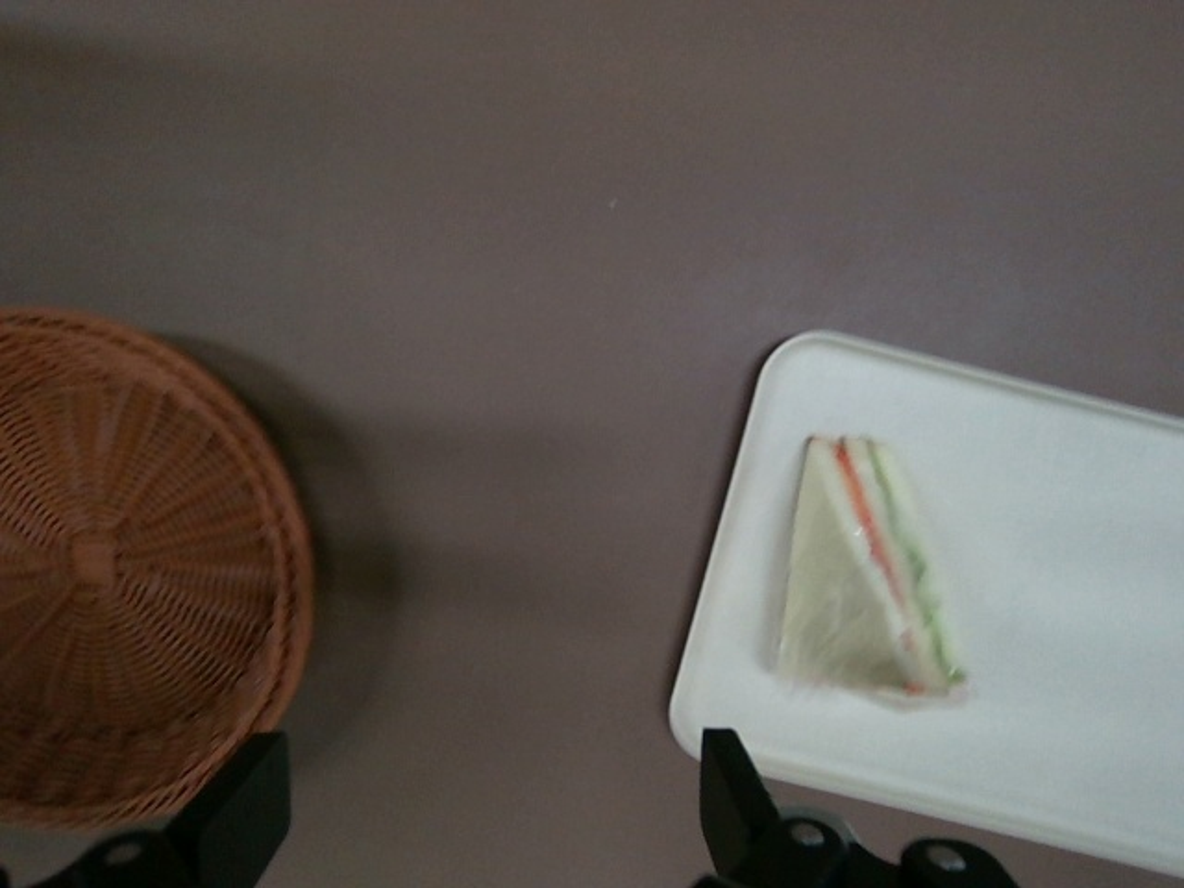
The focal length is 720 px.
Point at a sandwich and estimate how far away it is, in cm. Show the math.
Pixel: (870, 574)
Endpoints: (868, 692), (895, 466)
Size in the image = √((895 − 868)² + (692 − 466)²) = 228 px
True size ≈ 13.9 cm
Distance from the camera = focal length × true size ÷ size in the image = 720 × 13.9 ÷ 228 = 43.9 cm
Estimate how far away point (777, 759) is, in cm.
44.3
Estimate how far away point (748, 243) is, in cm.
41.1
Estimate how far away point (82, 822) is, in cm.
40.4
